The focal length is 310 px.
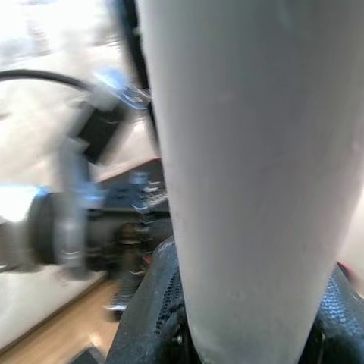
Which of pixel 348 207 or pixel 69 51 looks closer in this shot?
pixel 348 207

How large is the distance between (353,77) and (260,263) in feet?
0.10

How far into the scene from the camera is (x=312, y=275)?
0.05 meters

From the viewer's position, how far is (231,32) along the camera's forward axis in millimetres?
36

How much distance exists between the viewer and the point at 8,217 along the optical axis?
0.21m

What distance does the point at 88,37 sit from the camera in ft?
2.86

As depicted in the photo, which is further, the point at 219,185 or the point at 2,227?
the point at 2,227

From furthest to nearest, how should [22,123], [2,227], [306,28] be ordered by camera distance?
[22,123] → [2,227] → [306,28]

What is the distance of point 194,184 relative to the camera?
0.154ft

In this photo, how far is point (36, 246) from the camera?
21.1 cm

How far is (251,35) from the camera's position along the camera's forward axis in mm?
35

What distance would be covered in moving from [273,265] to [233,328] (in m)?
0.02

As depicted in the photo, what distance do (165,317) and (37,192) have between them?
183 millimetres

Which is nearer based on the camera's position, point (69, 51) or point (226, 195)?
point (226, 195)

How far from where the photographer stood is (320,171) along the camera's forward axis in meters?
0.04

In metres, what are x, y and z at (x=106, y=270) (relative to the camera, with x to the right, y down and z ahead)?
(-0.049, 0.058, 0.205)

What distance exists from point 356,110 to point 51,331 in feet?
3.55

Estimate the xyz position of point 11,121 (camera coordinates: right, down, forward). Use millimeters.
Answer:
(-433, -154, 813)

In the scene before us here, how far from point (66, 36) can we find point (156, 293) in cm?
93.5

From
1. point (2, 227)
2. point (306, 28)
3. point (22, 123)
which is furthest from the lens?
point (22, 123)

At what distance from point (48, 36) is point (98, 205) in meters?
0.79

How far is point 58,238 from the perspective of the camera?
20.6cm

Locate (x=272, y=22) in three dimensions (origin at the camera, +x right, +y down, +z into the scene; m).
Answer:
(0.010, -0.018, 0.034)
